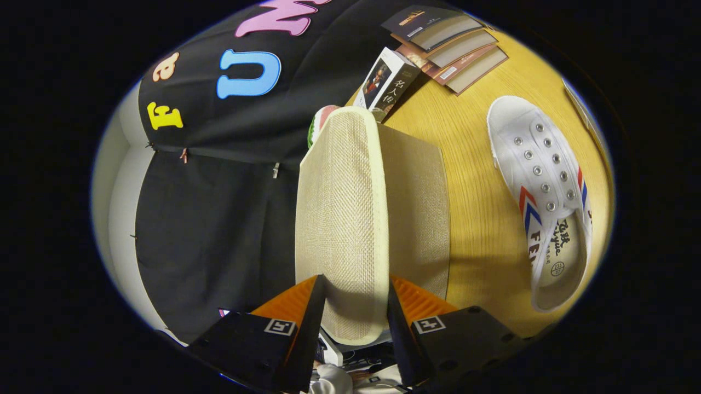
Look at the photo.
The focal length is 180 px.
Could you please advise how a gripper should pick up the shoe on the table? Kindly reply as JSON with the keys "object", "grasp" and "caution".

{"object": "shoe", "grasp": "Pinch one side wall near the ankle opening, with one finger inside and one outside", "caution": "Grip gently so the soft upper is not crushed, and lift slowly"}

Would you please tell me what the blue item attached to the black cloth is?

It is a decorative letter U.

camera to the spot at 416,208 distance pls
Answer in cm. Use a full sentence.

The spot at 416,208 has a depth from the camera of 19.6 centimeters.

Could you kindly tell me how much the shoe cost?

Sorry, the photo can't tell.

